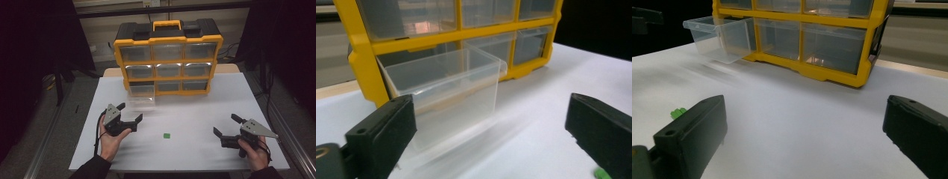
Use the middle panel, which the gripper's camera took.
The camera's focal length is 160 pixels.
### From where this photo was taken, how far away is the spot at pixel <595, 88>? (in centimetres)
Approx. 33.2 cm

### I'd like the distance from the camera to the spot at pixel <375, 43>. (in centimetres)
Approx. 18.4 cm

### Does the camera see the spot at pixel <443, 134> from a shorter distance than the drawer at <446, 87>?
No

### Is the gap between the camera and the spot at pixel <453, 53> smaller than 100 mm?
No

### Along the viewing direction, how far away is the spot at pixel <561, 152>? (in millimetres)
Approx. 201 mm

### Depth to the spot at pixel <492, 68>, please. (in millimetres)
Approx. 173 mm

